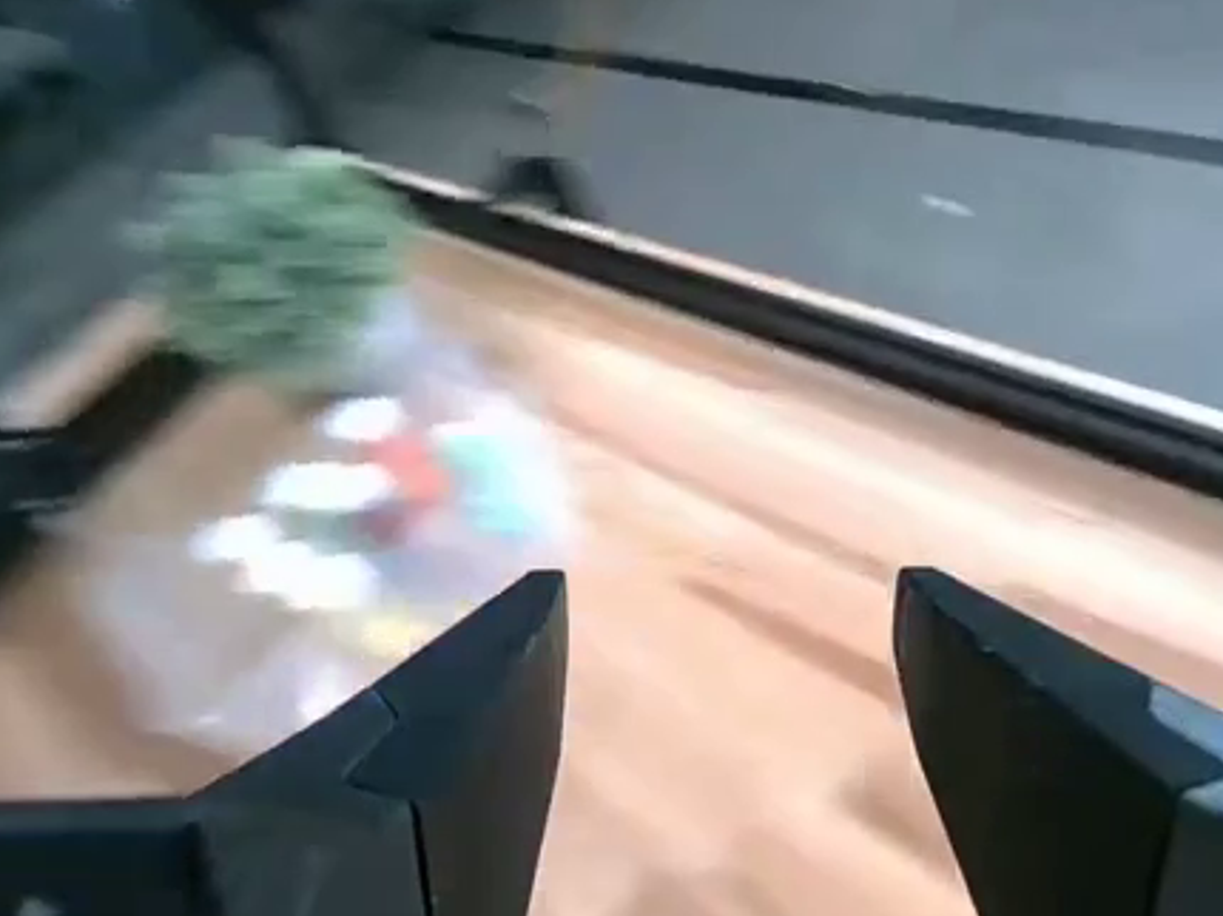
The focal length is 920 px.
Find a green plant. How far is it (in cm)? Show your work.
Location: (280, 231)
Endpoints: (167, 194), (372, 317)
Size in the image = √((372 − 167)² + (317 − 194)²) = 239 px
Actual size ≈ 13.3 cm
Distance from the camera = focal length × actual size / size in the image = 920 × 13.3 / 239 = 51.2 cm
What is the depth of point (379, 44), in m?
3.196
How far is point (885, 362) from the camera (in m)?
0.452
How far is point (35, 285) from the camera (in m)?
2.652
